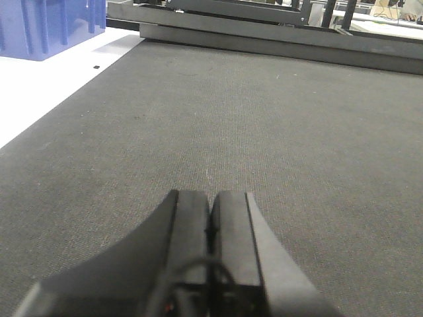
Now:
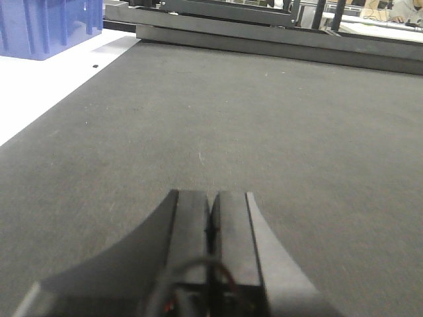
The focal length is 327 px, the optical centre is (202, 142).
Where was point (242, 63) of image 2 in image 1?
[252, 64]
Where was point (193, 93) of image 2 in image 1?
[199, 98]
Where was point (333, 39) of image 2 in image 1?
[347, 39]
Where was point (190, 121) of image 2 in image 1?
[196, 131]
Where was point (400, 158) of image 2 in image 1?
out of view
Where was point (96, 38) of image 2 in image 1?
[98, 37]
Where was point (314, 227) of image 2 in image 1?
[342, 267]
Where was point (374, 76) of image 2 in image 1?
[391, 79]
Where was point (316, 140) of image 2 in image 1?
[336, 153]
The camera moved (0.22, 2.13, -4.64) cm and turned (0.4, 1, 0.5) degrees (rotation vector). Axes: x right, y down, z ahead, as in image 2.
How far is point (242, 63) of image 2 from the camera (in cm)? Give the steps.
In image 1: (252, 64)
Lens distortion: small
With the camera's turn undone = (252, 64) rotated by (-0.4, -1, -0.5) degrees = (245, 66)
Parallax in x = 245 - 242 = 3 px, too small to triangulate
Depth ~ 95.1 cm
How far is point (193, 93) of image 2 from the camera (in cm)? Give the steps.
In image 1: (199, 98)
Lens distortion: small
With the camera's turn undone = (199, 98) rotated by (-0.4, -1, -0.5) degrees = (193, 100)
Parallax in y = 100 - 93 = 7 px, too small to triangulate
Depth ~ 64.7 cm
